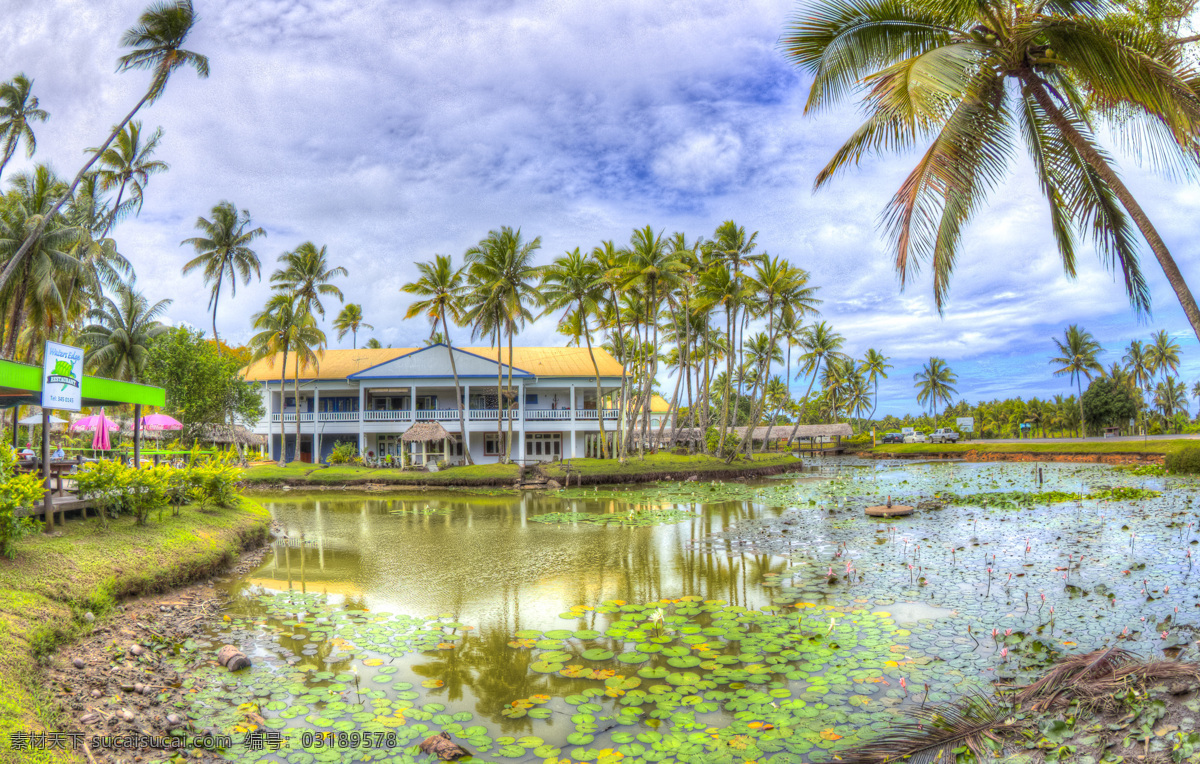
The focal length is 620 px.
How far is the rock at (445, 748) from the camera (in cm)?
422.7
